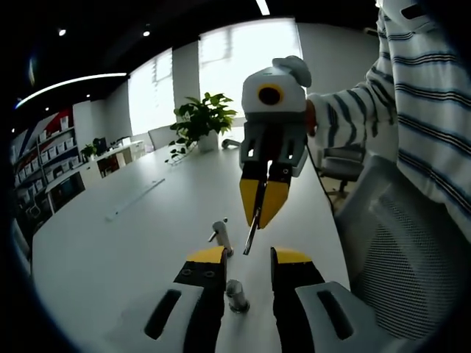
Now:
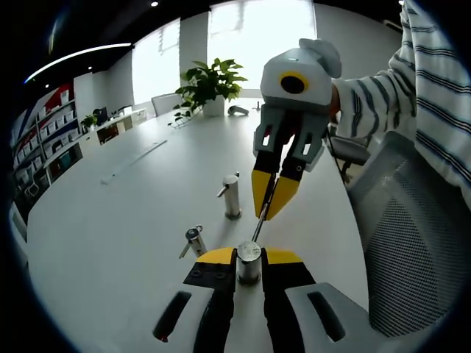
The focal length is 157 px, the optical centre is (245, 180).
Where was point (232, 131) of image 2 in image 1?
[227, 164]
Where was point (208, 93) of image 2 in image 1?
[201, 128]
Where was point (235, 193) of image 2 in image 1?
[225, 236]
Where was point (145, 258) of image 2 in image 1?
[151, 290]
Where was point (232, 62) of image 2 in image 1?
[222, 96]
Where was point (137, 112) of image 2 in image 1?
[136, 144]
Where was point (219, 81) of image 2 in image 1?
[211, 116]
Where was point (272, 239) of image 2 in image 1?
[261, 272]
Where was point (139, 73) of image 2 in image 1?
[135, 104]
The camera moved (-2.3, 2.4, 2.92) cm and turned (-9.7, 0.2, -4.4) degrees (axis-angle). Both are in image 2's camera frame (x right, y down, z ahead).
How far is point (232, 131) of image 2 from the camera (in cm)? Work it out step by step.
Same point in image 1: (227, 164)
Lens distortion: small
With the camera's turn undone = (227, 164) rotated by (9.7, -0.2, 4.4) degrees = (228, 135)
Disparity in x = 228 - 232 = -4 px, too small to triangulate
Depth by eye: about 58.3 cm
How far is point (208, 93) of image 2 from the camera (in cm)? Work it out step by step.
Same point in image 1: (201, 128)
Lens distortion: too large to triangulate
Depth by eye: about 71.5 cm
